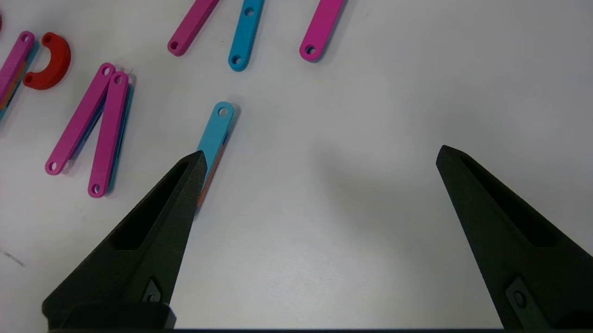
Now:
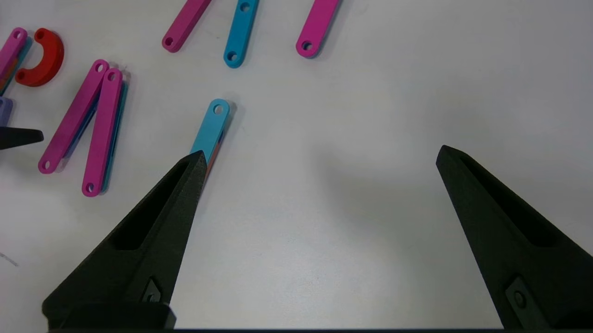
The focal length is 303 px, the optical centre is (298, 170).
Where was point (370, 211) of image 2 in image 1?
[372, 212]
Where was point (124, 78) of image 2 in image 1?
[130, 81]
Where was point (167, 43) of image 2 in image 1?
[173, 47]
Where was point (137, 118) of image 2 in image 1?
[142, 120]
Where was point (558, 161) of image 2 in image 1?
[558, 164]
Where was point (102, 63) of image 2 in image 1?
[108, 66]
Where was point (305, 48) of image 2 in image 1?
[308, 52]
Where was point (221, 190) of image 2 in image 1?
[225, 191]
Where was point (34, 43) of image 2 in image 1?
[41, 47]
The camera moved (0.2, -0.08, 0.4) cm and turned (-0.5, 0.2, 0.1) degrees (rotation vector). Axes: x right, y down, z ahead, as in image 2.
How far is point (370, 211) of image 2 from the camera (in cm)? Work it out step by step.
In image 1: (372, 212)
Lens distortion: small
Corrected for the turn = (372, 212) rotated by (0.5, -0.2, -0.1) degrees = (371, 209)
Shift in y = 209 - 211 = -2 px, too small to triangulate
Depth ≈ 23.9 cm
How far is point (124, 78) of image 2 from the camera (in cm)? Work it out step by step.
In image 1: (130, 81)
Lens distortion: small
Corrected for the turn = (130, 81) rotated by (0.5, -0.2, -0.1) degrees = (128, 78)
Shift in x = 128 - 124 = 4 px, too small to triangulate
Depth ≈ 31.0 cm
